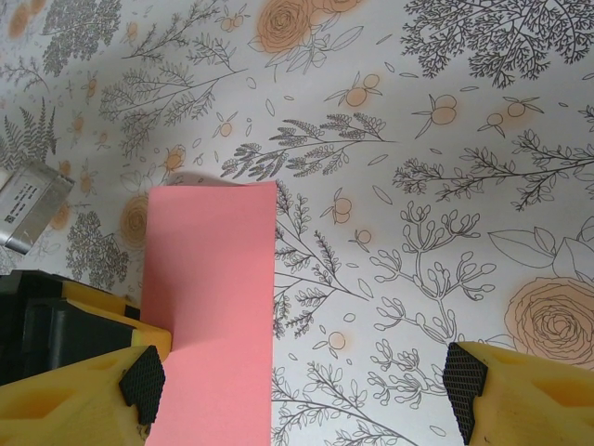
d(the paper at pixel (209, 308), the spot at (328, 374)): 8.3 cm
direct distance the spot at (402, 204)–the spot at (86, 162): 27.1 cm
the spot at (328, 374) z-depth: 18.6 cm
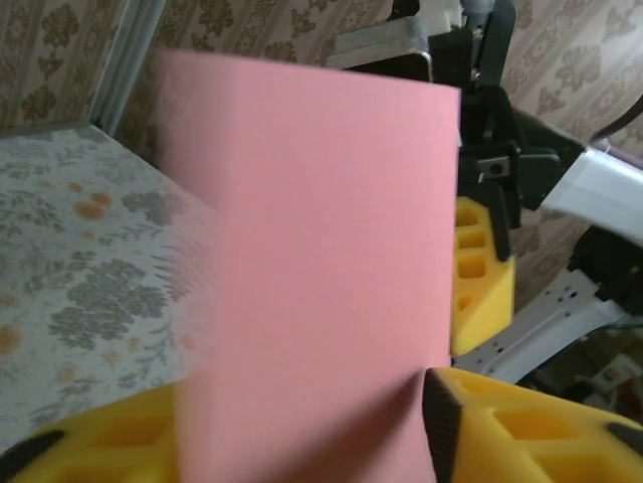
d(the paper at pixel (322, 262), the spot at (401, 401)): 4.6 cm
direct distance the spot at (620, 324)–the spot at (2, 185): 76.0 cm
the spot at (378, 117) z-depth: 8.0 cm
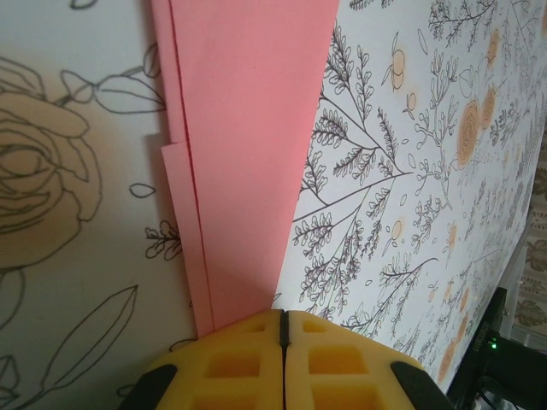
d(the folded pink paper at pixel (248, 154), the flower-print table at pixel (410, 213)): 11.0 cm
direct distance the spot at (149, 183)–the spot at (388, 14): 9.6 cm
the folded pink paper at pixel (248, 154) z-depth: 7.3 cm
